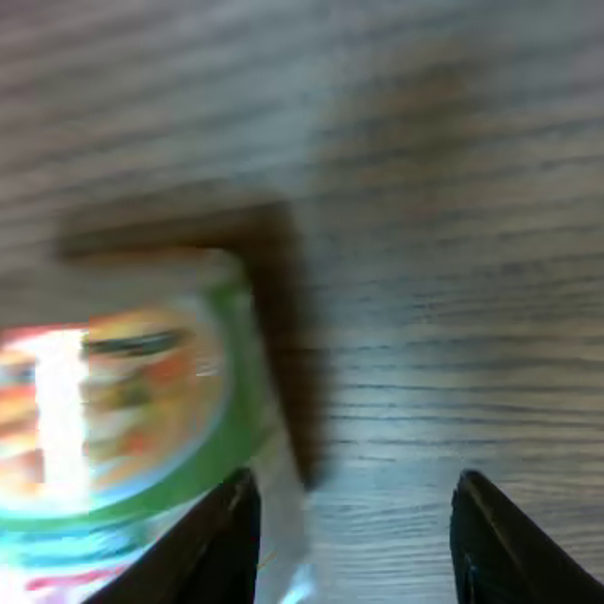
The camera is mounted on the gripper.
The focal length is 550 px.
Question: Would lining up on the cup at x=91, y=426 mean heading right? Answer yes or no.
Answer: No

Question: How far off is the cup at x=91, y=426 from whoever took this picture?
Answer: 11 centimetres

